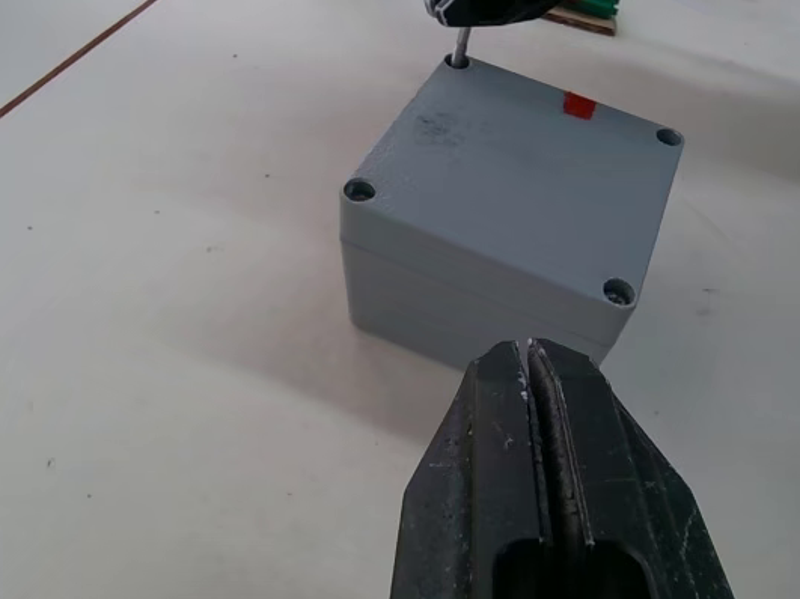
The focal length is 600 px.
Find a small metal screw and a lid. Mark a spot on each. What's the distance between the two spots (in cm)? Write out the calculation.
Small metal screw: pixel (461, 54), depth ~ 17.4 cm
Lid: pixel (512, 176), depth ~ 15.1 cm
Offset across the image ~ 4.3 cm
Depth offset = 17.4 - 15.1 = 2.3 cm
Distance = sqrt(offset across the image**2 + depth offset**2) = sqrt(4.3**2 + 2.3**2) = 4.9 cm
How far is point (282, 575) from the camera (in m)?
0.14
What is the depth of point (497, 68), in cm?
17.7
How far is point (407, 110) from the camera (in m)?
0.16
